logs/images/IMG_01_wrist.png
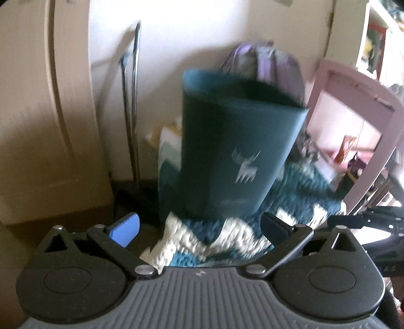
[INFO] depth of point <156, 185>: 92 centimeters.
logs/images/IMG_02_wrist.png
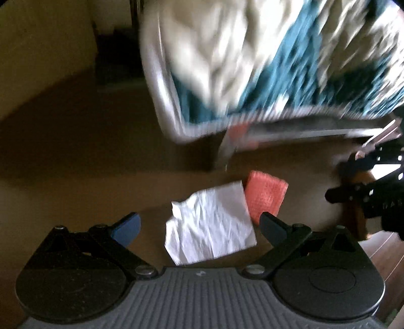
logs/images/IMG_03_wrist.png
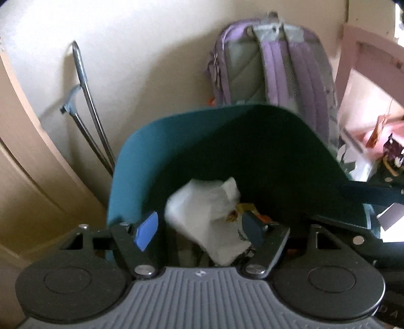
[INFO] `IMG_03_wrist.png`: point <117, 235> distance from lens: 8 centimeters.
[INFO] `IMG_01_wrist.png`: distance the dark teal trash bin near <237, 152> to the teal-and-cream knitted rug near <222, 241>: 23 centimeters.
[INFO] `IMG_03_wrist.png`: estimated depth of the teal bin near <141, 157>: 23 centimeters.
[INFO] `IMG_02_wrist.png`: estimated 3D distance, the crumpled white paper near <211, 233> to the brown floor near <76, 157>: 35 centimeters.
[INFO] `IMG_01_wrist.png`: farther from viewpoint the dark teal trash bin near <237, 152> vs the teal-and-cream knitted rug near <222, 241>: The teal-and-cream knitted rug.
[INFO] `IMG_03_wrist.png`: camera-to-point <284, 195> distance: 26 centimeters.
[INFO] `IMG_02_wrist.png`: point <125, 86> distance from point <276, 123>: 40 centimeters.
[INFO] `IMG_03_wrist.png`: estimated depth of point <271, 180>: 29 centimeters.
